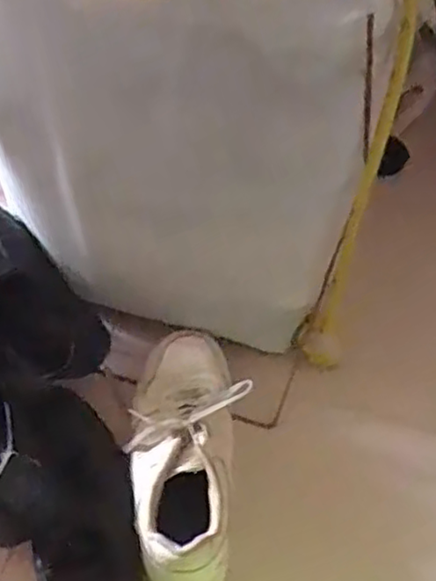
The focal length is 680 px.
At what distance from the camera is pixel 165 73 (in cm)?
49.7

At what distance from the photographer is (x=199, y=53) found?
0.475m

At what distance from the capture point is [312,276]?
0.695m

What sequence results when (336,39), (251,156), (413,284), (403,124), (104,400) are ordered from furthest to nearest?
(413,284), (403,124), (104,400), (251,156), (336,39)

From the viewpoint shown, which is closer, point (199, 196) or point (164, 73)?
point (164, 73)

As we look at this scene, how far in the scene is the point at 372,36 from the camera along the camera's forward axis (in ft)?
1.537

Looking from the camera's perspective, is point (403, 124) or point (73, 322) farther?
point (403, 124)

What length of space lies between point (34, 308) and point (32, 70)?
0.229m

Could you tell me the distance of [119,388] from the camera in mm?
764

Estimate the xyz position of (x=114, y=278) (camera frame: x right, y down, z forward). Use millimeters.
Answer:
(-106, -13, 694)

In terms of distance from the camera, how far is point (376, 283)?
1128 millimetres

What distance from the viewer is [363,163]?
593mm

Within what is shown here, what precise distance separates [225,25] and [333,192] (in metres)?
0.202

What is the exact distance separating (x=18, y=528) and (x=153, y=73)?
40.7 cm

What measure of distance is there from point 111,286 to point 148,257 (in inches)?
2.53

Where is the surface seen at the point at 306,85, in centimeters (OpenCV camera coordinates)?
(6.1, -14.3, 48.7)

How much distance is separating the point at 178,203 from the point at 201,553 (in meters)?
0.303

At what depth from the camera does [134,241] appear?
0.656 m

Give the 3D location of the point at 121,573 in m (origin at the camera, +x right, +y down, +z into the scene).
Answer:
(-0.087, 0.255, 0.596)

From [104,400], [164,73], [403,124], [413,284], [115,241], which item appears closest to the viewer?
[164,73]

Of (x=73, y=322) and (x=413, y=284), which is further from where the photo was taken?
(x=413, y=284)

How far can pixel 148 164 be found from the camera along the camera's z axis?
1.920 ft

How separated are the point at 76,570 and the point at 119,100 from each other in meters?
0.408
